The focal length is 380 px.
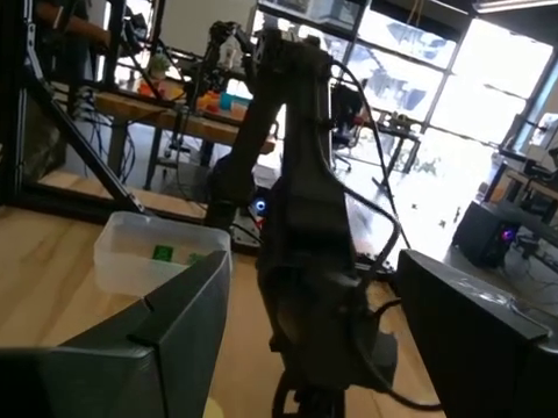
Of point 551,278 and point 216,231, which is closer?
point 216,231

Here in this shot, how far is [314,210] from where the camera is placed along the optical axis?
33.5 cm

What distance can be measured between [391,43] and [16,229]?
181.85 inches

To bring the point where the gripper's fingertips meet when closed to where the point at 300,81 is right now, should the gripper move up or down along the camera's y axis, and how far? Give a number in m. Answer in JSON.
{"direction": "up", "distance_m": 0.151}

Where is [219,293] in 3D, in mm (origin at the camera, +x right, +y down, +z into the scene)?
(-14, 19, 88)

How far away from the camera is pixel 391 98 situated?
4.590 m

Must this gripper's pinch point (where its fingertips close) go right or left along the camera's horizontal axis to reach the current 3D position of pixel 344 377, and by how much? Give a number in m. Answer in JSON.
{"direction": "right", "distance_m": 0.036}

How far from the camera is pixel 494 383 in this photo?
0.223 feet

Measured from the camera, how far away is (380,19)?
14.183 feet

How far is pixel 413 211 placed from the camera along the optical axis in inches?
160.23

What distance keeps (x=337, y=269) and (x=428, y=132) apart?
15.625ft

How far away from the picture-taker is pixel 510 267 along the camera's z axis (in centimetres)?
333.6

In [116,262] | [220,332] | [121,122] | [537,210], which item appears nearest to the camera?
[220,332]

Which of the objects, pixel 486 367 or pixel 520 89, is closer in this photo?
pixel 486 367

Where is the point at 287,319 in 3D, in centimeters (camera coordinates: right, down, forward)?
(0.7, 8.5, 29.4)

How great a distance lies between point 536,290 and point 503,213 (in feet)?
2.281

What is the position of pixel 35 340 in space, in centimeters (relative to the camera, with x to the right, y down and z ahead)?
(-26.7, 14.5, 42.0)

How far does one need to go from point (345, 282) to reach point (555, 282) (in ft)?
12.068

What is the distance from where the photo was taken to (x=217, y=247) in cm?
65.0

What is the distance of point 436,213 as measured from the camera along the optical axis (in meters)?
4.072

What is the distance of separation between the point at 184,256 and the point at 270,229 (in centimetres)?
34.6

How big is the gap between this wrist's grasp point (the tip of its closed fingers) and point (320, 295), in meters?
0.173

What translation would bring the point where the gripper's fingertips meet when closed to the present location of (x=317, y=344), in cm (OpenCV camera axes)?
(1.5, 7.8, 16.1)

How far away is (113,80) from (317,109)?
1.571m

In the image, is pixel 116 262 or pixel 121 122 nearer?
pixel 116 262

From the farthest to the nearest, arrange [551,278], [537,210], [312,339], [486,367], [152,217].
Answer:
[537,210], [551,278], [152,217], [312,339], [486,367]

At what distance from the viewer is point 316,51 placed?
0.414 metres
